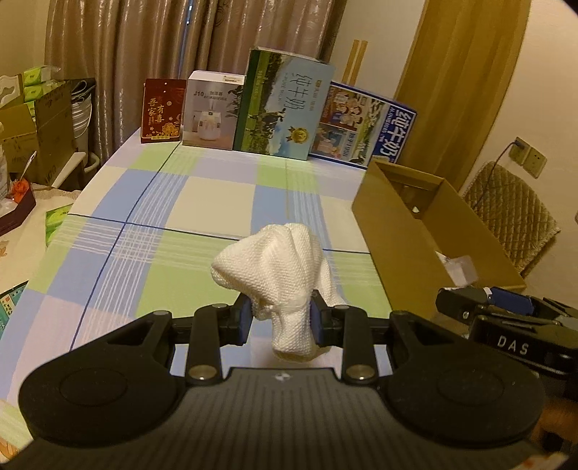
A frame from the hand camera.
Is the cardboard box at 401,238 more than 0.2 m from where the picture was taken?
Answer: Yes
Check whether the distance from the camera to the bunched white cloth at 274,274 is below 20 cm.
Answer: Yes
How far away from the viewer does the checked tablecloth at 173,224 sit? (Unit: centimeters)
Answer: Looks like 43 cm.
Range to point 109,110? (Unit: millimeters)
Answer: The camera is 1274 mm from point 109,110.
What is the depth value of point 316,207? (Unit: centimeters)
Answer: That's 57 cm.
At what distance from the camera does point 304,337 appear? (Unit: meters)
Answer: Maybe 0.13 m.
